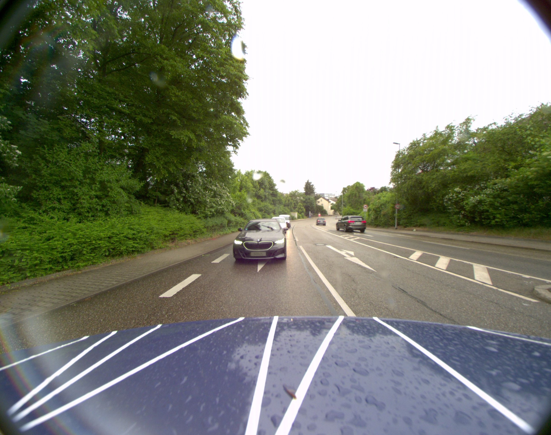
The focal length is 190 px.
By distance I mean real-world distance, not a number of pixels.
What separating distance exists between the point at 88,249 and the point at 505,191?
836 inches

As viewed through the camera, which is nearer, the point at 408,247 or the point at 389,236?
the point at 408,247

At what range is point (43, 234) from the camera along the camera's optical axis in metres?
4.85

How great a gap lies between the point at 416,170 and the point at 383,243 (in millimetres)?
11497

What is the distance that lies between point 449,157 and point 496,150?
2648 millimetres

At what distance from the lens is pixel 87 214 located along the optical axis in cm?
619

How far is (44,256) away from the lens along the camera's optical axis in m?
4.61

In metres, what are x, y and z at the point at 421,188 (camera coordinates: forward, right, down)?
(18.43, 13.76, -2.92)

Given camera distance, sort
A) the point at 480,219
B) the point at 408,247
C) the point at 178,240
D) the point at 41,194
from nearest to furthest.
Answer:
the point at 41,194 < the point at 178,240 < the point at 408,247 < the point at 480,219

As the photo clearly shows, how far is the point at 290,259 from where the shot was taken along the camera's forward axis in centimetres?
757

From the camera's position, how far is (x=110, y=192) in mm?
6437

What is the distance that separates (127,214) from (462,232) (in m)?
22.4

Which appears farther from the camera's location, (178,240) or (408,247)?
(408,247)

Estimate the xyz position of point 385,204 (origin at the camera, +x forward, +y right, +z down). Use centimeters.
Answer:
(2705, 1529, -213)

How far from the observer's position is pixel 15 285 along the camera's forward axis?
4247 mm

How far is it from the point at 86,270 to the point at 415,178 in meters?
22.2

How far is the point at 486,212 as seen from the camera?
1320 cm

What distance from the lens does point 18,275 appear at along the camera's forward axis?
4289 millimetres

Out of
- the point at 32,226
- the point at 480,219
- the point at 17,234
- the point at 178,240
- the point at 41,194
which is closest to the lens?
the point at 17,234

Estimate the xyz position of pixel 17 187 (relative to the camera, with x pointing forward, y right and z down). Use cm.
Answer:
(632, -845, -104)

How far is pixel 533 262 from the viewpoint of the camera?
7.05 metres

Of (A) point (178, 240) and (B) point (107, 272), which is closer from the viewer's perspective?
(B) point (107, 272)

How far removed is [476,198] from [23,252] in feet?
76.8
